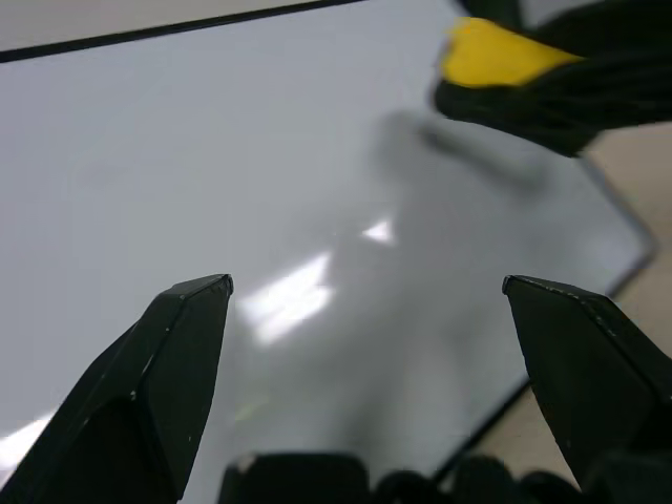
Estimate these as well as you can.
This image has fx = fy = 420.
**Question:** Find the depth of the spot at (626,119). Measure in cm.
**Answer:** 13.2

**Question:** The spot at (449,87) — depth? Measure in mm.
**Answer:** 157

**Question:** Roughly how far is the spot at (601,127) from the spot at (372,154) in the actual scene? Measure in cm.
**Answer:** 8.4

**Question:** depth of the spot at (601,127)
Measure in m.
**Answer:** 0.137

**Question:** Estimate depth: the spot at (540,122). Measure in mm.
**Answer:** 146

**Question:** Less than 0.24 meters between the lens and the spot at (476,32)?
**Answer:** yes

